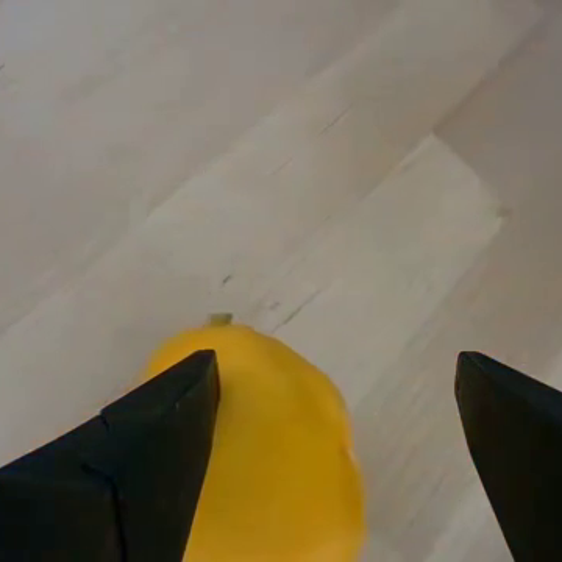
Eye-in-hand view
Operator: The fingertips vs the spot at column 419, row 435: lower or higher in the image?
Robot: higher
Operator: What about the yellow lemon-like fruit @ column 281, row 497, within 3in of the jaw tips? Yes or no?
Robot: yes
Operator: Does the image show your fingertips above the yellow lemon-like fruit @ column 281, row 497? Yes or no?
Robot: yes
